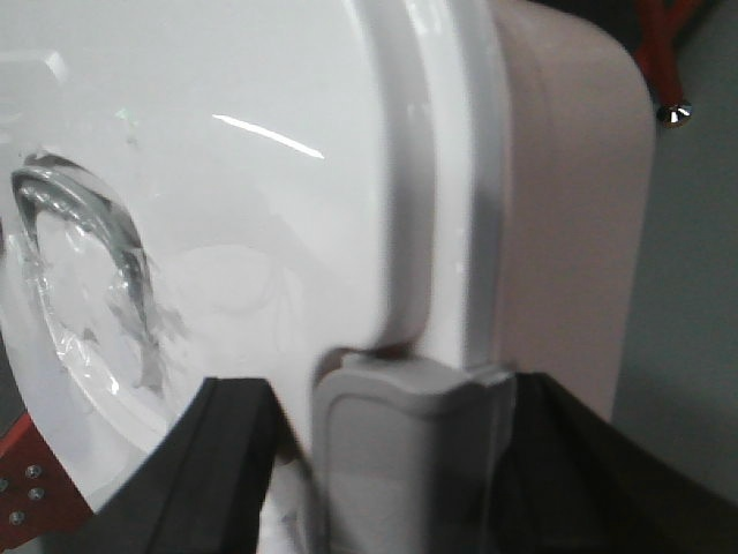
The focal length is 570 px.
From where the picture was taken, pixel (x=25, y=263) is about 8.8 inches away.
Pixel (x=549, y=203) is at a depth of 4.2 inches.
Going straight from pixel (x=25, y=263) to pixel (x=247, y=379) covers 6.5 inches.
